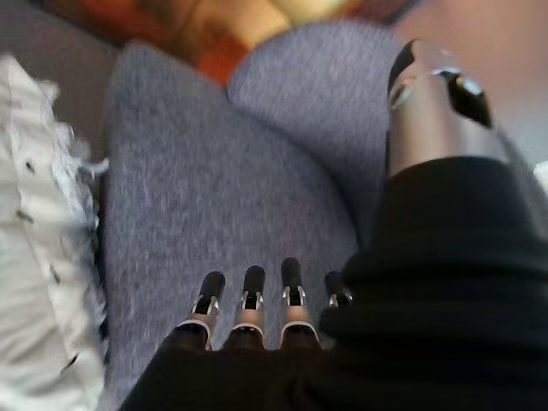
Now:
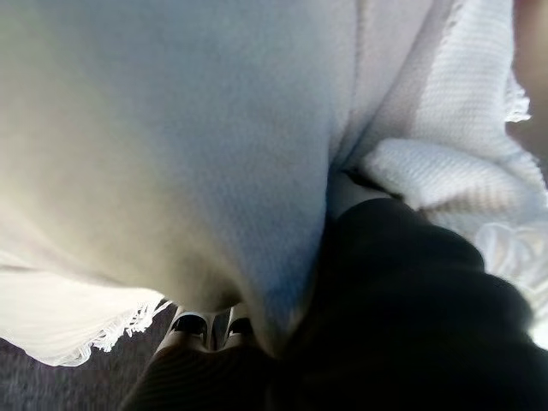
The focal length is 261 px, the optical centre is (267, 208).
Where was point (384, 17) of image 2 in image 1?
out of view
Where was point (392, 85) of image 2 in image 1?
out of view
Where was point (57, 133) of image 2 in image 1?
out of view
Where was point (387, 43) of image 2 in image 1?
out of view
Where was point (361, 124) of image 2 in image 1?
out of view
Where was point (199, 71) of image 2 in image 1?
out of view
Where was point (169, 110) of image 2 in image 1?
out of view
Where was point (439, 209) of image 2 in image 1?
out of view
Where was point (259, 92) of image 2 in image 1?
out of view
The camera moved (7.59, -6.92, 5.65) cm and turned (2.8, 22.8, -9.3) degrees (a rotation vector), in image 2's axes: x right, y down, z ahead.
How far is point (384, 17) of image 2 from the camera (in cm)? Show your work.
Match in image 1: out of view, so can't triangulate
Estimated depth ~ 7.9 cm
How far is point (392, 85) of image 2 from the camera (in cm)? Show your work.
Match in image 1: out of view, so can't triangulate
Estimated depth ~ 8.6 cm
